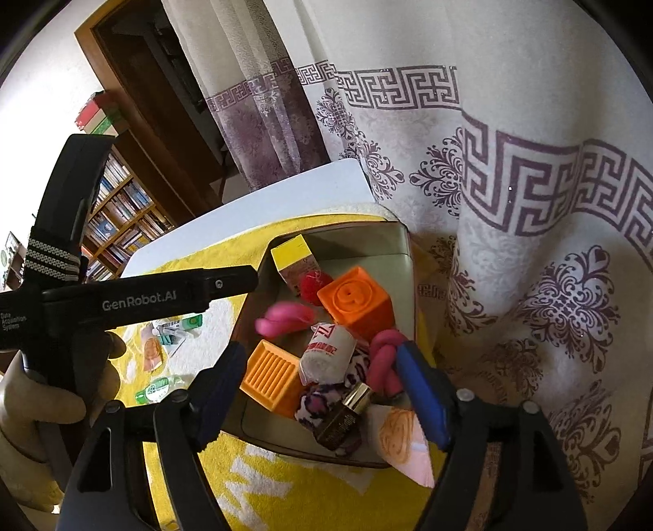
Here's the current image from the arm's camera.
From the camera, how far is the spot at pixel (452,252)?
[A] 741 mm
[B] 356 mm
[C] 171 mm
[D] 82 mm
B
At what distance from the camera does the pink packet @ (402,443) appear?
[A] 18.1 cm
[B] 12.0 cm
B
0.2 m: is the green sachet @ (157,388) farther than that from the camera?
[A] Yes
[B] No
A
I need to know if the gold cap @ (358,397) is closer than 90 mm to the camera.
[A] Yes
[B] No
B
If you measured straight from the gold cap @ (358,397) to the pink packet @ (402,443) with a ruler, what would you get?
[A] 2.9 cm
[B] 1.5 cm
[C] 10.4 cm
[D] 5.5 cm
D
